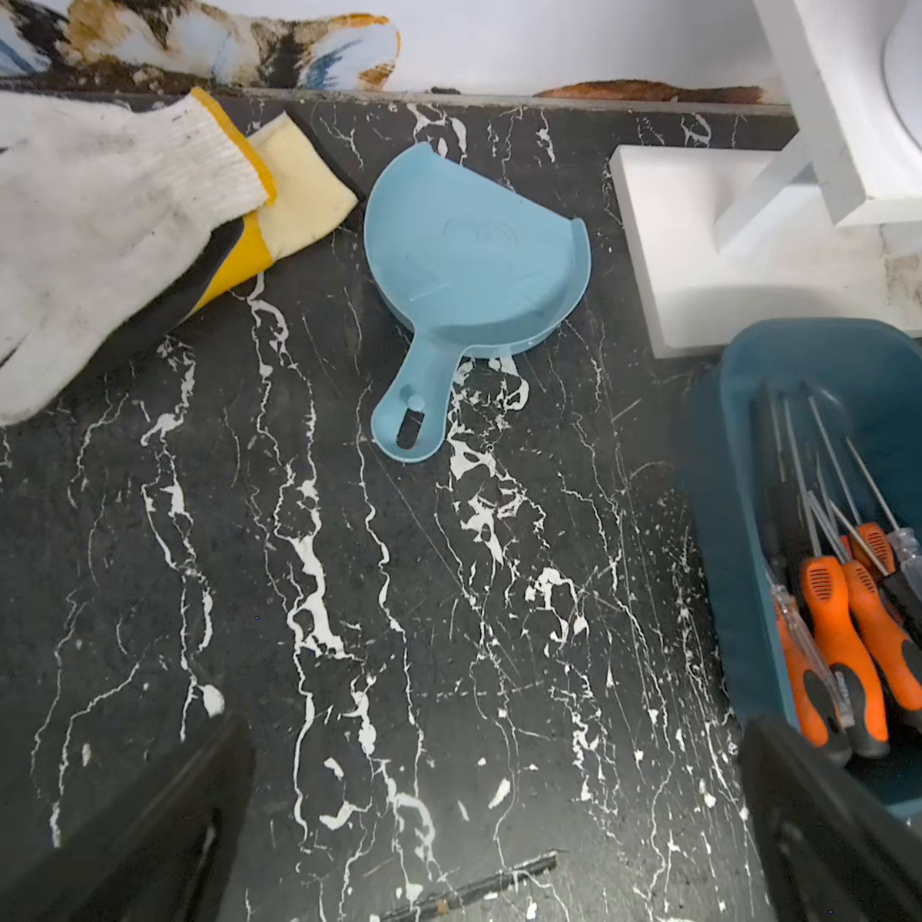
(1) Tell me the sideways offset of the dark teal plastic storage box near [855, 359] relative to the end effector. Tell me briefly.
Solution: Best guess: 231 millimetres to the right.
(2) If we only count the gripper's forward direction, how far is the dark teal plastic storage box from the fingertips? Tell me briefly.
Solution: Roughly 263 millimetres.
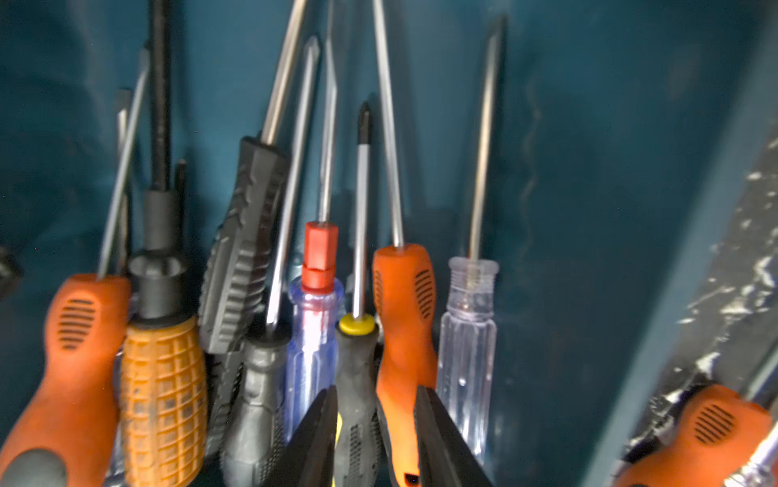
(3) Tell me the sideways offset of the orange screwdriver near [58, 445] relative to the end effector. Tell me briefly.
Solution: Best guess: 106 millimetres to the left.
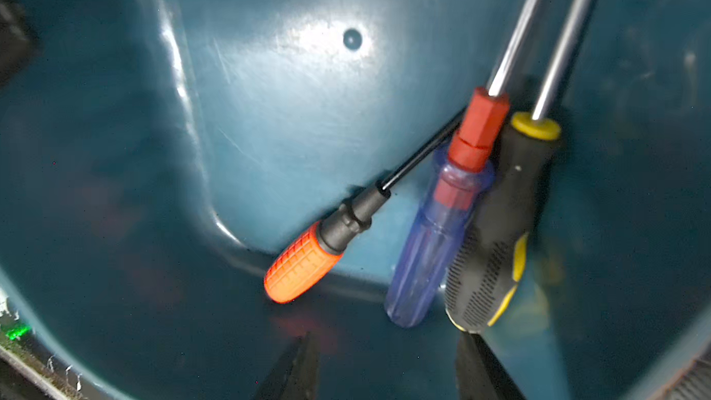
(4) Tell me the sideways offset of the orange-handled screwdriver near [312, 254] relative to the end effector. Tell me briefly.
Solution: Best guess: 32 millimetres to the left.
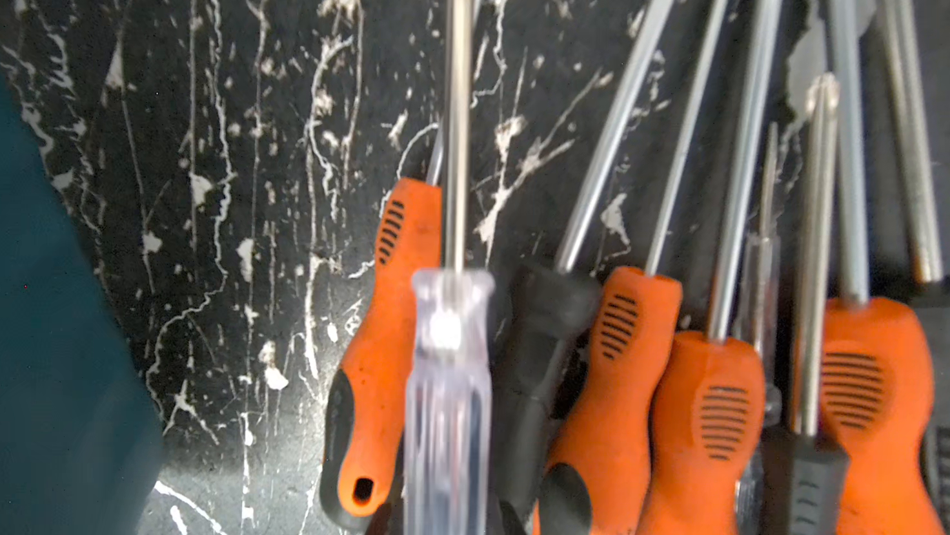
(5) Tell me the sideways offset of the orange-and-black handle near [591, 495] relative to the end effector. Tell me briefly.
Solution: Best guess: 32 millimetres to the right.
